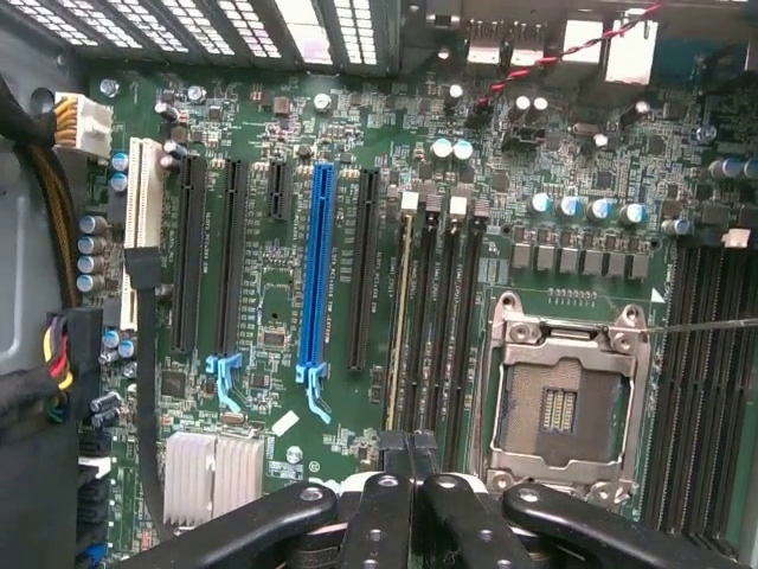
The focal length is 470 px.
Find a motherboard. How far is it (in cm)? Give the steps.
Position in the image: (322, 338)
Edges: (104, 313), (670, 313)
Apparent size = 670 - 104 = 566 px
True size ≈ 26.4 cm
Distance from the camera = focal length * true size / apparent size = 470 * 26.4 / 566 = 21.9 cm
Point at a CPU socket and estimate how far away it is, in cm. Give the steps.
Position in the image: (572, 388)
Edges: (497, 393), (643, 409)
Apparent size = sqrt((643 - 497)^2 + (409 - 393)^2) = 147 px
True size ≈ 6.7 cm
Distance from the camera = focal length * true size / apparent size = 470 * 6.7 / 147 = 21.4 cm
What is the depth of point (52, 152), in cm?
19.5
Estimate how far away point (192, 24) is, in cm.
17.5
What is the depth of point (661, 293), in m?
0.21
